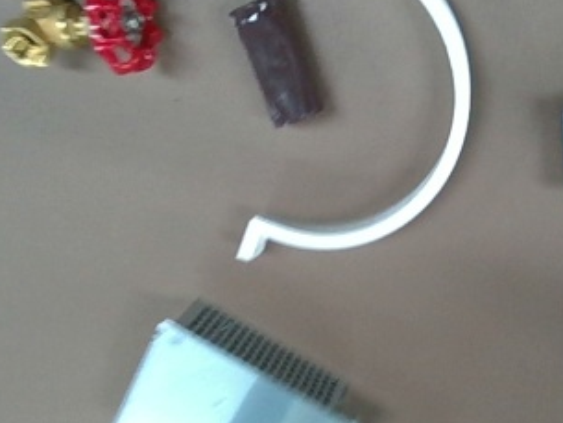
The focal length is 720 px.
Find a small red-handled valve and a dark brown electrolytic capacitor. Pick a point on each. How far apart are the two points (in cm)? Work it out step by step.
Small red-handled valve: at (113, 21), depth ~ 33.9 cm
Dark brown electrolytic capacitor: at (266, 24), depth ~ 35.0 cm
Gap in the image plane ~ 7.1 cm
Depth gap = 35.0 - 33.9 = 1.1 cm
Total distance = sqrt(gap in the image plane**2 + depth gap**2) = sqrt(7.1**2 + 1.1**2) = 7.2 cm
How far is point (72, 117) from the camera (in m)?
0.405
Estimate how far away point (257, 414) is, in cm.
41.9
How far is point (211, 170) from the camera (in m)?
0.406
